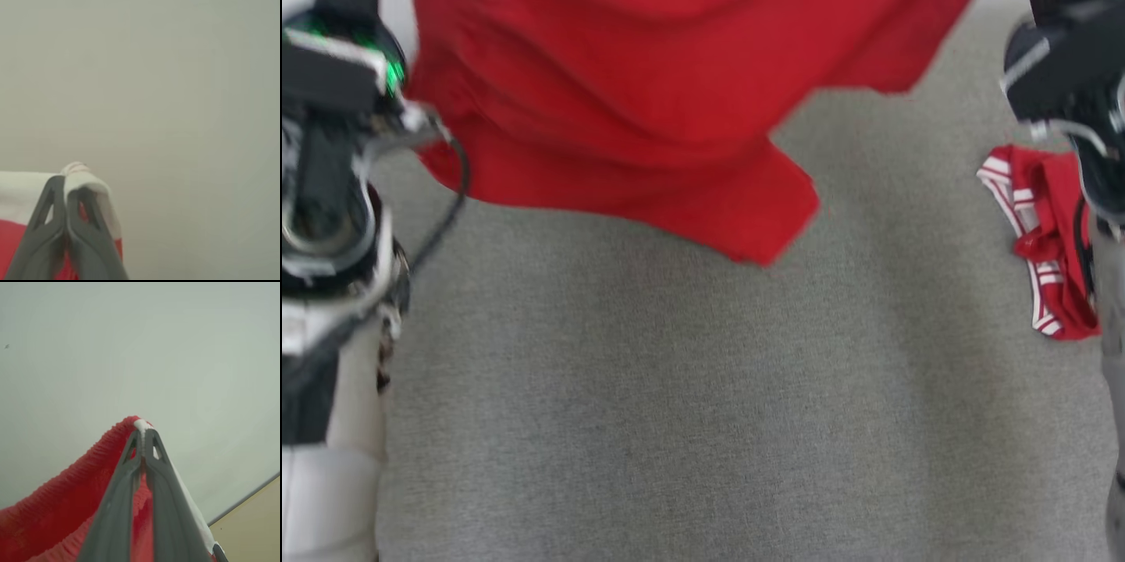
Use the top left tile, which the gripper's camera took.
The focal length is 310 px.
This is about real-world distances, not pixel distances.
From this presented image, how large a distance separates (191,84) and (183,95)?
0.056 ft

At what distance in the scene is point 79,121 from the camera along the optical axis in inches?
17.22

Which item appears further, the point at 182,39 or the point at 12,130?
the point at 12,130

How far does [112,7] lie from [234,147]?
237 mm

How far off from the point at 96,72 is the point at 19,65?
0.110 meters

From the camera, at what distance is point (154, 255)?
0.497 metres

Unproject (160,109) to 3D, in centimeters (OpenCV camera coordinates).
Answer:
(2.5, -4.0, 42.5)

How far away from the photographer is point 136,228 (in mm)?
485

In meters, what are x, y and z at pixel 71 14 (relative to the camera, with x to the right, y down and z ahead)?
(-0.085, -0.155, 0.387)

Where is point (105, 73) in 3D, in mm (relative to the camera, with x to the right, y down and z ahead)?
(-46, -88, 414)

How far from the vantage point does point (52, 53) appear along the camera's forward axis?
408mm

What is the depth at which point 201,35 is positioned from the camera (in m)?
0.391

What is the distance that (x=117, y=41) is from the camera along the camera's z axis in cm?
39.9

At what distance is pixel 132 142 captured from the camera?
1.449ft

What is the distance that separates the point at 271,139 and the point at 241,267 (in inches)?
8.18

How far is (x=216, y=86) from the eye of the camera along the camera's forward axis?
41.2 centimetres

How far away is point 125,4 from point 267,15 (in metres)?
0.156

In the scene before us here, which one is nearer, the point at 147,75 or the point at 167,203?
the point at 147,75

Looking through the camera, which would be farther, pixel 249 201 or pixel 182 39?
pixel 249 201

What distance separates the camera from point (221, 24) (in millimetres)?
384

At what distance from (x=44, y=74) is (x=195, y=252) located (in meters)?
0.355
